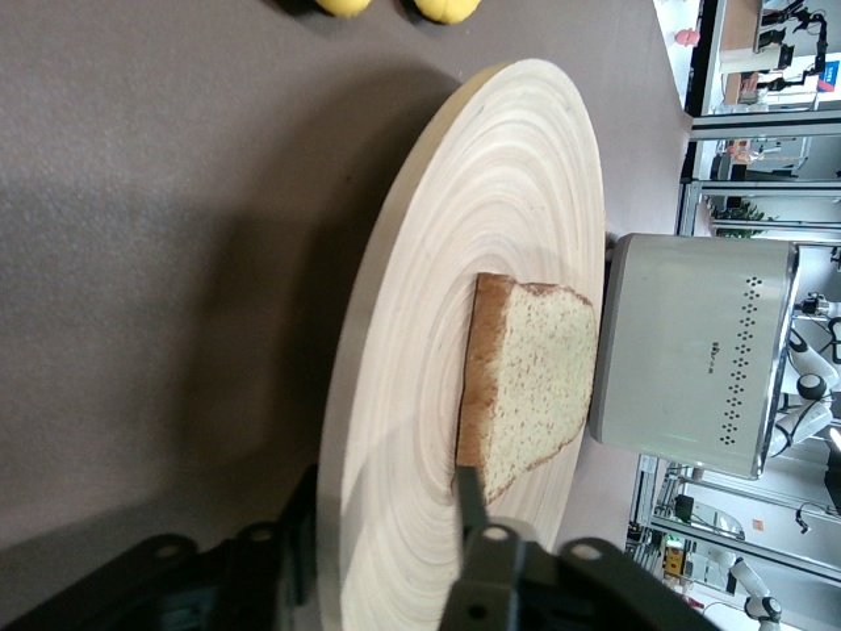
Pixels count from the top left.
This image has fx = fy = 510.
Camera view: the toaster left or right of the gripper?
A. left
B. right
B
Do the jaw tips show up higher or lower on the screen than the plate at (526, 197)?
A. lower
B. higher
A
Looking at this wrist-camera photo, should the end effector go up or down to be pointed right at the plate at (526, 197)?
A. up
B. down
A
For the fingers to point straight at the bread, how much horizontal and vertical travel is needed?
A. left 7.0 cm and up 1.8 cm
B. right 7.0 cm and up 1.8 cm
B
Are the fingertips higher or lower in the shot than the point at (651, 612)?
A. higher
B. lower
A
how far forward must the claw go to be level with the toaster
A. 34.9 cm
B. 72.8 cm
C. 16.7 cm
A
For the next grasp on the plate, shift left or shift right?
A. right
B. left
A
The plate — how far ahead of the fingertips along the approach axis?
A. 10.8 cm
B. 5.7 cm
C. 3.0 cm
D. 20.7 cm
A
